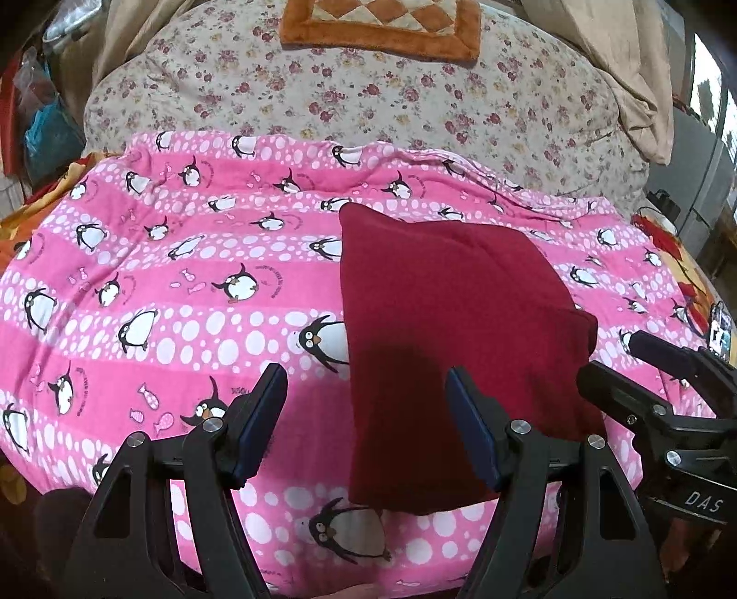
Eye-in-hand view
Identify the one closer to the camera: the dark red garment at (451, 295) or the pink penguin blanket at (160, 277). The dark red garment
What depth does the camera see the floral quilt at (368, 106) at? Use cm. 42.9 centimetres
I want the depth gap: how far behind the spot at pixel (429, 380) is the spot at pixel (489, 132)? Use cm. 32.0 centimetres
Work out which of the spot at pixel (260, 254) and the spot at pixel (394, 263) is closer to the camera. The spot at pixel (394, 263)
